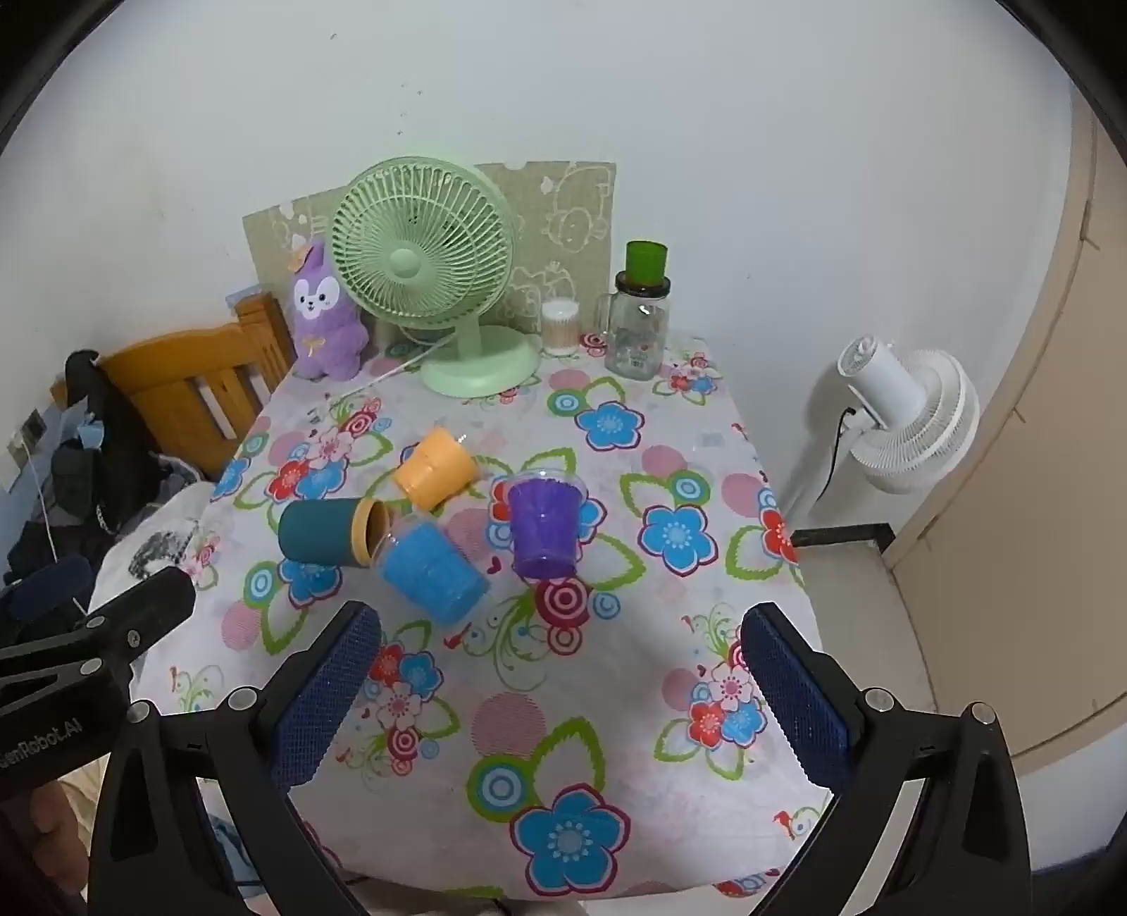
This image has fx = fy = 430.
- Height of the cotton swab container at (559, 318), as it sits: 2.9 in.
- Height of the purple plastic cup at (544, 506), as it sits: 2.7 in.
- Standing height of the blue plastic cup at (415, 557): 2.7 in.
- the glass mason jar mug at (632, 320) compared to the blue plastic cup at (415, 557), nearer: The blue plastic cup.
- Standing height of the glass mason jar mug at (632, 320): 5.3 in.
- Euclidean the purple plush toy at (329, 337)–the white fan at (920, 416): 37.9 in.
